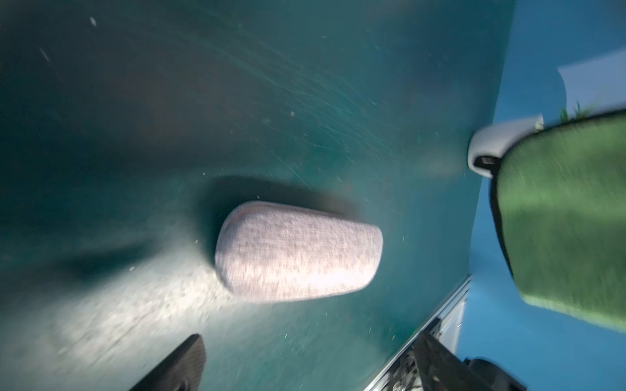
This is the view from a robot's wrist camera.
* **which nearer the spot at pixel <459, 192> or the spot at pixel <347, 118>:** the spot at pixel <347, 118>
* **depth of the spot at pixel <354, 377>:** 12 inches
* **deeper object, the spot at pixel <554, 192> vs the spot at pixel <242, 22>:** the spot at pixel <554, 192>
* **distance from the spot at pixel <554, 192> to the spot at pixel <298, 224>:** 7 inches
